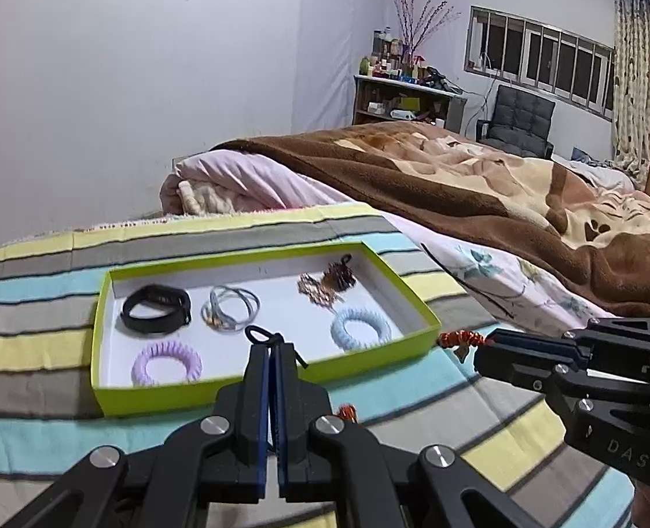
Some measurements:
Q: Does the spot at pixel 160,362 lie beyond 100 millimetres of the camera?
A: Yep.
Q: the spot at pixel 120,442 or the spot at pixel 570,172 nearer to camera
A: The spot at pixel 120,442.
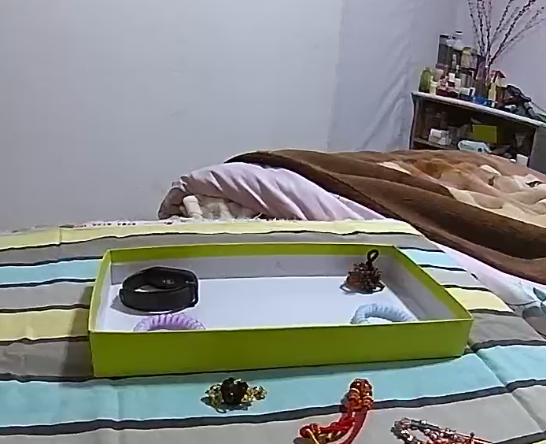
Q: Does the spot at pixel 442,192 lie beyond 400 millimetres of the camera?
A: Yep.
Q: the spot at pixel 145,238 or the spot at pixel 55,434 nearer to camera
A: The spot at pixel 55,434.
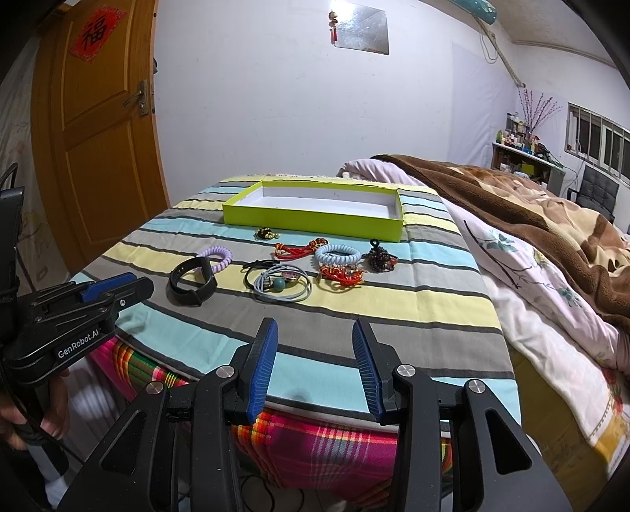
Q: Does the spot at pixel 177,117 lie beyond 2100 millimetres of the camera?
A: Nope.
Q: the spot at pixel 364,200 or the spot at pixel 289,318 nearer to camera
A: The spot at pixel 289,318.
